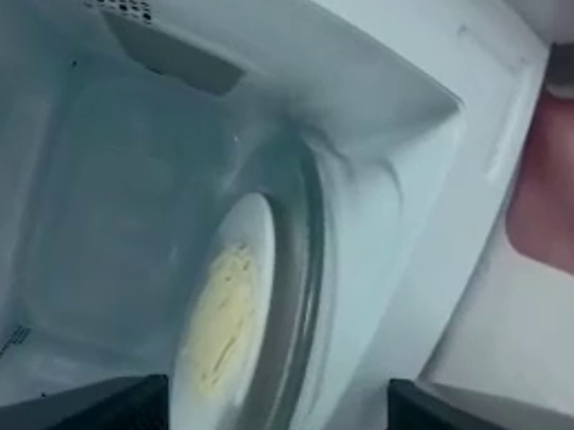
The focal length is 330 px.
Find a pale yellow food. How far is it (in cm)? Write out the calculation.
Position in the image: (220, 329)
Opposite edges: (204, 397), (242, 244)
Apparent size = √((242 − 204)² + (397 − 244)²) = 158 px
Real size ≈ 8.0 cm
Depth = focal length × real size ÷ apparent size = 330 × 8.0 ÷ 158 = 16.7 cm
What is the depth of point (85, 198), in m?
0.293
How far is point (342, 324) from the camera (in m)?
0.106
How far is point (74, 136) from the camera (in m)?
0.275
